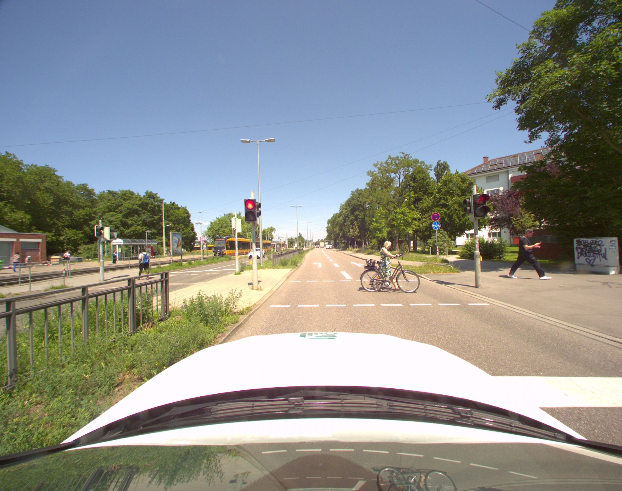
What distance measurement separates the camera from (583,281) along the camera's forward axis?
7551mm

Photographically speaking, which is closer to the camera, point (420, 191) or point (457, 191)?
point (457, 191)

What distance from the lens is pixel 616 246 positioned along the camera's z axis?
9795mm

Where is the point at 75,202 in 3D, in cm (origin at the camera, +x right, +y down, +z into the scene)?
(-6406, -1102, 6214)

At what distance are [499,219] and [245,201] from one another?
119 feet

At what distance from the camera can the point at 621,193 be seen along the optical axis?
10.2 meters

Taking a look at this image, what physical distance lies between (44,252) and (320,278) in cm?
3138

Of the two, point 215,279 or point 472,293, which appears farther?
point 215,279

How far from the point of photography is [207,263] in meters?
23.3

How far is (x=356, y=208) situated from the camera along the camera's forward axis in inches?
2484

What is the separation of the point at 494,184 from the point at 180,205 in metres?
84.7

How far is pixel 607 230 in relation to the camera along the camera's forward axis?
10.3m

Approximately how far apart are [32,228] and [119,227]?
64.1 feet

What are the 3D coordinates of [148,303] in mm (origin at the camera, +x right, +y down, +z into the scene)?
(-2883, 1018, 4014)

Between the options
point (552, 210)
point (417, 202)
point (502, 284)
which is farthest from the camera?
point (417, 202)

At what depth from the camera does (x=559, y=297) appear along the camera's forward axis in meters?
5.86

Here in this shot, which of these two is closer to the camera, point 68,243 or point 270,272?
point 270,272

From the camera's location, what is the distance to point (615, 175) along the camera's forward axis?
31.7 ft

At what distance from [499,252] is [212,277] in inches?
812

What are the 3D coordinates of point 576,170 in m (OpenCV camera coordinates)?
(12.78, -3.55, 11.41)

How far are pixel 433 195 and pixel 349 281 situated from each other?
88.4 feet

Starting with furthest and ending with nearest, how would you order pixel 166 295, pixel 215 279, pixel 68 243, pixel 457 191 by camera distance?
pixel 68 243
pixel 457 191
pixel 215 279
pixel 166 295

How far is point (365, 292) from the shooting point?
24.4 ft
